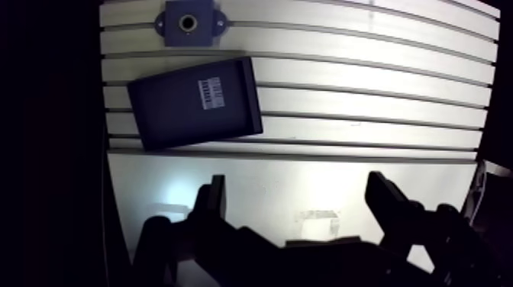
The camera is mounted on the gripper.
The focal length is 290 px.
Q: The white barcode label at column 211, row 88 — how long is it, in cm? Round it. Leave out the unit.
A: 5
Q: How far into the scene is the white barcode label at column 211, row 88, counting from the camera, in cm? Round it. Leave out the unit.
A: 48
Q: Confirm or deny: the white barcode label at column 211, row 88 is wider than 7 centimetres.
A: no
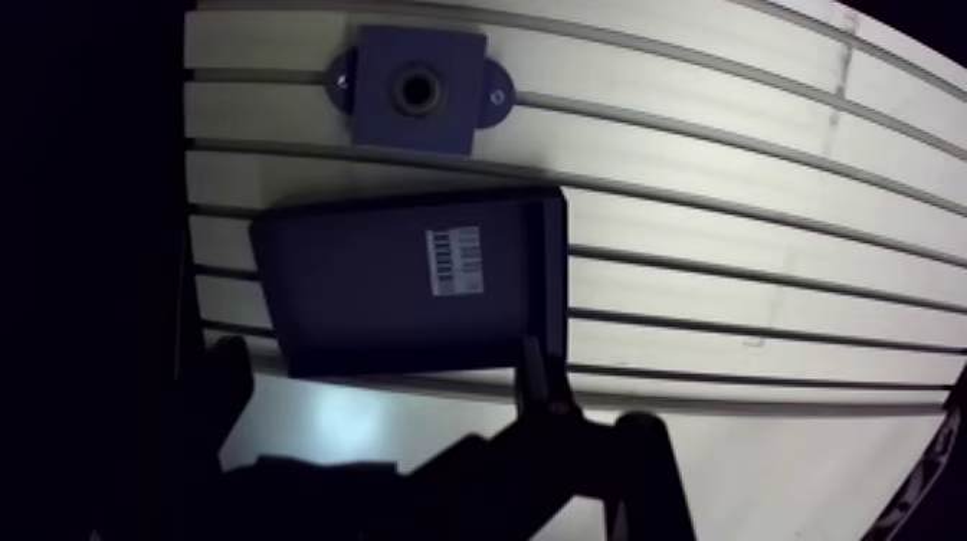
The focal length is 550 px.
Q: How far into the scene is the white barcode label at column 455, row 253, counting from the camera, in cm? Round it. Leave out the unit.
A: 38
